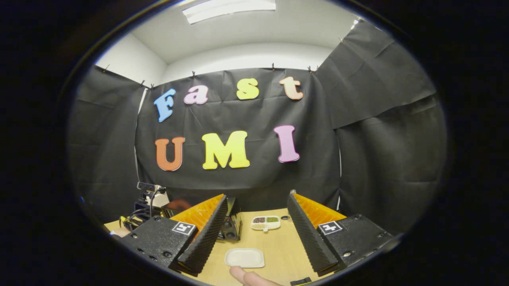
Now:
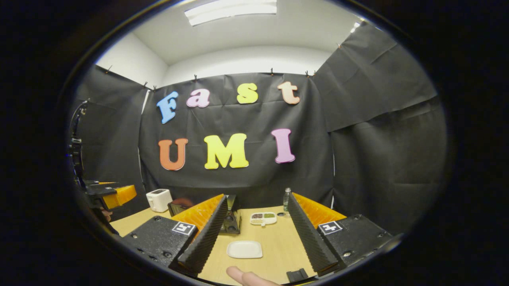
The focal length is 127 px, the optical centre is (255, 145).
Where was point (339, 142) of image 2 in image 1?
[345, 140]
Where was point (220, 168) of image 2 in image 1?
[220, 168]
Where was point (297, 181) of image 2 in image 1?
[302, 181]
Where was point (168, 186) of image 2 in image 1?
[165, 188]
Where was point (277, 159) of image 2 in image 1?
[281, 158]
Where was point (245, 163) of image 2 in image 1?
[246, 163]
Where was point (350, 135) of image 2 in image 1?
[358, 132]
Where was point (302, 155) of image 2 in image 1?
[306, 153]
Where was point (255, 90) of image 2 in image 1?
[256, 86]
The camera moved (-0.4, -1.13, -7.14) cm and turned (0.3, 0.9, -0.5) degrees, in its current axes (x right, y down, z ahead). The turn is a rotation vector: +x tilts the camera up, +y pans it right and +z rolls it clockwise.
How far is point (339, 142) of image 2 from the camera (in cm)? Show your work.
Same point in image 1: (345, 140)
Lens distortion: too large to triangulate
Estimated depth ≈ 87.2 cm
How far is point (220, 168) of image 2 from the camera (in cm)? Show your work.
Same point in image 1: (220, 168)
Lens distortion: small
Without the rotation = (220, 168) rotated by (-0.3, -0.9, 0.5) degrees = (218, 168)
Disparity in x = 218 − 220 = -2 px, too small to triangulate
Estimated depth ≈ 96.7 cm
